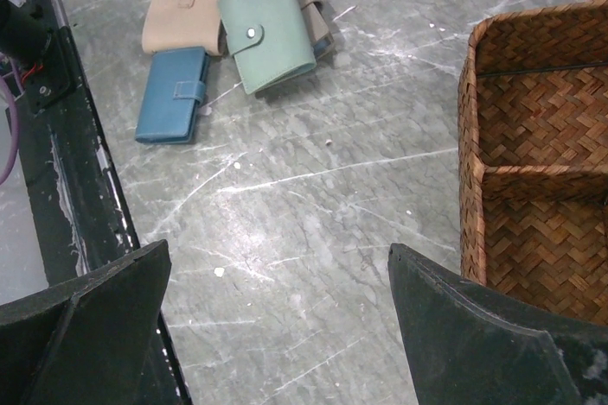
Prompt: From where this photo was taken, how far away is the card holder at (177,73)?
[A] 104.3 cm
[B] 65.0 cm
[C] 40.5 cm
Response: C

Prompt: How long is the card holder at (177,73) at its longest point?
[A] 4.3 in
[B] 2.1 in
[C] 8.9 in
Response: A

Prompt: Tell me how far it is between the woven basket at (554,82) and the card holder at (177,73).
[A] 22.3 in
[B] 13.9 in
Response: B

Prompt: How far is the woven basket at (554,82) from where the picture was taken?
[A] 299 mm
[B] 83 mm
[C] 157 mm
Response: A

